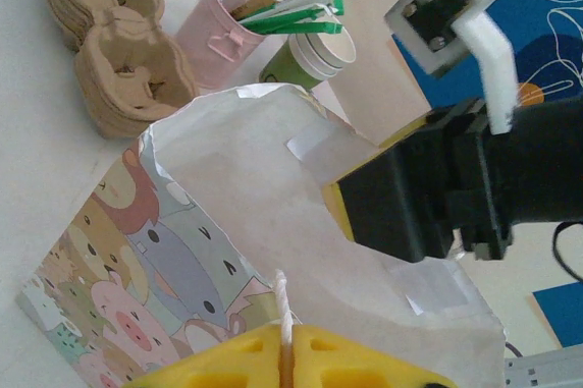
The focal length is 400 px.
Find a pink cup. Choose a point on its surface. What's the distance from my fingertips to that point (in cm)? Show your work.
Where the fingertips would meet: pixel (286, 345), depth ≈ 9.4 cm
Pink cup: pixel (212, 39), depth ≈ 47.9 cm
Ahead = object depth - fingertip depth = 47.9 - 9.4 = 38.5 cm
Right of the fingertips ≈ -8.2 cm
Down from the fingertips ≈ -22.3 cm
Distance = √(ahead² + right² + down²) = √(38.5² + (-8.2)² + (-22.3)²) = 45.2 cm
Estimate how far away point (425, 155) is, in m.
0.18
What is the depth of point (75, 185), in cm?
38.1
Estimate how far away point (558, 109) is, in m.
0.17
